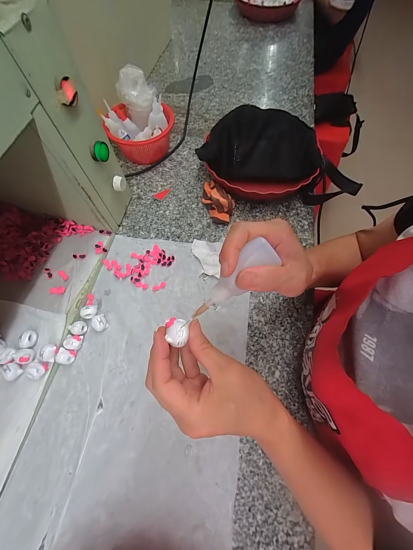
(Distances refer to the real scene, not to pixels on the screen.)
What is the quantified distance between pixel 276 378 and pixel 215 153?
0.43 metres

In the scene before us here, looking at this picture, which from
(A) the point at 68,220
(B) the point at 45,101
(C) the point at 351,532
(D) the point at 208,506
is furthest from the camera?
(A) the point at 68,220

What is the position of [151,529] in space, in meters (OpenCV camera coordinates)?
(-0.068, 0.315, 0.275)

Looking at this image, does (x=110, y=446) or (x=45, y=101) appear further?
(x=110, y=446)

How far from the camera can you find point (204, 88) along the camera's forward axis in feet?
2.12

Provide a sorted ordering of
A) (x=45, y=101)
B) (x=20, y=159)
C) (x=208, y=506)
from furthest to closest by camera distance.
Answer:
(x=20, y=159)
(x=208, y=506)
(x=45, y=101)

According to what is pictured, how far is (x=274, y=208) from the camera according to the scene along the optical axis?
0.47m

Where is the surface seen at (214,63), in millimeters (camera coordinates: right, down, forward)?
(24, -672, 707)

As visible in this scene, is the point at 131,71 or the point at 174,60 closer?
the point at 131,71

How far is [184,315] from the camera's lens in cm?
38.3

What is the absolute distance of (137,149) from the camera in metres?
0.48

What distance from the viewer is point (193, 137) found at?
1.850ft

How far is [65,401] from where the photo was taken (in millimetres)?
332

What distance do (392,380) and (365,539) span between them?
15.9 centimetres

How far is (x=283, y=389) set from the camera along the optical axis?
1.106 ft

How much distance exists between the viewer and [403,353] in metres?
0.19

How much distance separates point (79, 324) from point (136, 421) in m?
0.17

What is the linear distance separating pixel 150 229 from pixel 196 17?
37.64 inches

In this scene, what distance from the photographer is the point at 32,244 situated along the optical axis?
1.335ft

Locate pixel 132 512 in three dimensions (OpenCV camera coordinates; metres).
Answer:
(-0.094, 0.301, 0.281)

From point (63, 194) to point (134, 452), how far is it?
395 mm

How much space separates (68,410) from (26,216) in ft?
1.18
